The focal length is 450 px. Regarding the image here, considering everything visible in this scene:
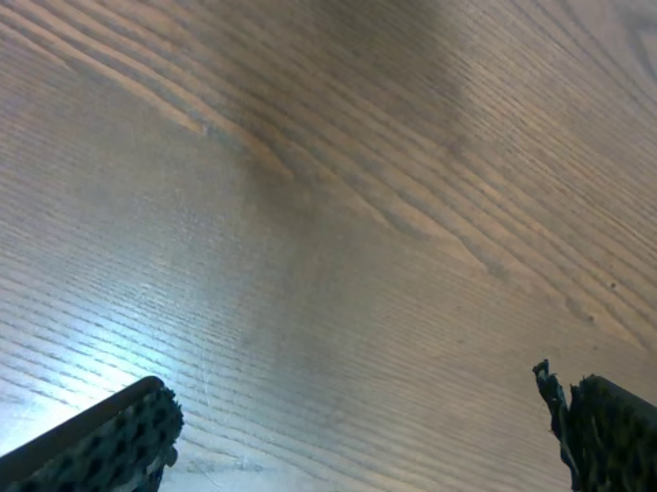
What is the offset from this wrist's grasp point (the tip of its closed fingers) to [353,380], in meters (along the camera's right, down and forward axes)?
(0.009, 0.059, 0.212)

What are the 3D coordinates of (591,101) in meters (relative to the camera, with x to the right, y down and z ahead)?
(0.216, -0.119, 0.342)

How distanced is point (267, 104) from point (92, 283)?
148 mm

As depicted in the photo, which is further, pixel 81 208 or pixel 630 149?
pixel 630 149

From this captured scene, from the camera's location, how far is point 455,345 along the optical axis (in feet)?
1.059

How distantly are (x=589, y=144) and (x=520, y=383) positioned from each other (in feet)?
0.666

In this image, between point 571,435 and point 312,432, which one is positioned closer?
point 571,435

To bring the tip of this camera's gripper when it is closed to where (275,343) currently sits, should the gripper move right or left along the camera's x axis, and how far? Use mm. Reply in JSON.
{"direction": "left", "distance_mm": 43}

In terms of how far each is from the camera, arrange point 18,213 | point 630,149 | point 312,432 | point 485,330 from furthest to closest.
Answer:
point 630,149, point 485,330, point 312,432, point 18,213

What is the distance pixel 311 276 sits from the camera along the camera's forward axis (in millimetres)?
297

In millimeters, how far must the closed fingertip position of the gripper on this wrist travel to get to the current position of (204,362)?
211

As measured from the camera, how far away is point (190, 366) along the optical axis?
282 millimetres

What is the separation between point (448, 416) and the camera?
0.324 metres

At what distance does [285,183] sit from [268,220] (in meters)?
0.026

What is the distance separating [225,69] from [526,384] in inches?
12.46

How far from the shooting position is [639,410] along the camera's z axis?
71 millimetres

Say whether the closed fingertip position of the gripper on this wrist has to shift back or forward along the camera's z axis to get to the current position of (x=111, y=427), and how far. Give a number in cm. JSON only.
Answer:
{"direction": "back", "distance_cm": 1.9}

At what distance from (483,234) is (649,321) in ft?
0.625

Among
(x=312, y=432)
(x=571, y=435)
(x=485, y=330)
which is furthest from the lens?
(x=485, y=330)

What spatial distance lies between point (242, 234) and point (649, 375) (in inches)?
14.66

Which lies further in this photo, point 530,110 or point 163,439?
point 530,110

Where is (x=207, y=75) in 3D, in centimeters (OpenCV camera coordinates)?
(-7.2, -10.3, 27.7)

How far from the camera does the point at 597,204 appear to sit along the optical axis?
348 millimetres

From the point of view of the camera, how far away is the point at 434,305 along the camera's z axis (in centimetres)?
31.8

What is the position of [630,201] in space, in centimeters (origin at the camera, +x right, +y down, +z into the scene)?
(26.0, -3.9, 35.6)

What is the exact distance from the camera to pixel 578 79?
0.338 m

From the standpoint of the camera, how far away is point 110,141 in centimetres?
26.7
